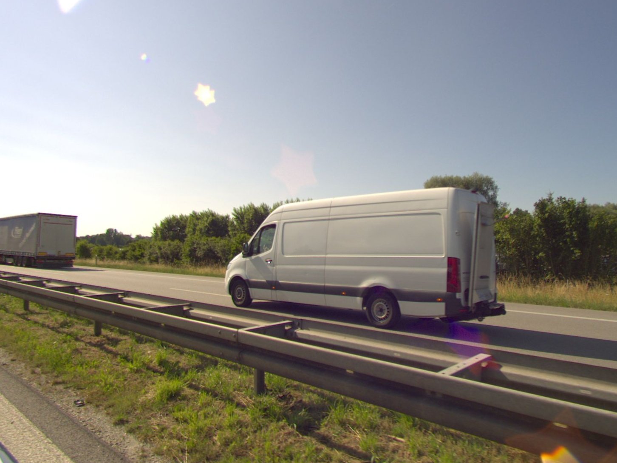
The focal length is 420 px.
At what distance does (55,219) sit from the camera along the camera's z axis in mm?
30181

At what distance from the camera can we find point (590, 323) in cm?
556

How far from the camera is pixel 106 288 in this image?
16231 mm

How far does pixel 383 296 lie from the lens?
7810 millimetres

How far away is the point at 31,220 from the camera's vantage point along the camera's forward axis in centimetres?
3277

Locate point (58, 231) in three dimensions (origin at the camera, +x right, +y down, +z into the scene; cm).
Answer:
(-1741, -3, 3045)

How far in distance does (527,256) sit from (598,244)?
913mm

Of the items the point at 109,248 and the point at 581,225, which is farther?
the point at 109,248

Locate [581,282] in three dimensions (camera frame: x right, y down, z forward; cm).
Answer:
(374, 68, 564)

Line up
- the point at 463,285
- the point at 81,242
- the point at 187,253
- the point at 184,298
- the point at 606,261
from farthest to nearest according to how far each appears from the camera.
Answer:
1. the point at 187,253
2. the point at 81,242
3. the point at 184,298
4. the point at 463,285
5. the point at 606,261

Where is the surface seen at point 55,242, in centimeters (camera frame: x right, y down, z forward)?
(-1756, 74, 3029)

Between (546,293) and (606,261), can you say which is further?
(546,293)

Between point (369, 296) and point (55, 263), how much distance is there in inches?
1146

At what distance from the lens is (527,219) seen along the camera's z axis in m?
6.27

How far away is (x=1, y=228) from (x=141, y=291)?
3147 centimetres

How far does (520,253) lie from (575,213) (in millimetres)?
907

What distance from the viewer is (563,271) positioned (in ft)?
19.2

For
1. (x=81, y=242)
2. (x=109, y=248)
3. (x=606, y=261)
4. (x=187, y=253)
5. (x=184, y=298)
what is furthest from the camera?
(x=109, y=248)

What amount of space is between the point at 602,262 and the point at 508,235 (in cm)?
128

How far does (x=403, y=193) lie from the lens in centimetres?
790

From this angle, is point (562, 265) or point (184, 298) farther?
point (184, 298)

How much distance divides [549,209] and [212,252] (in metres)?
40.0

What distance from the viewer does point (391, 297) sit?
767 centimetres
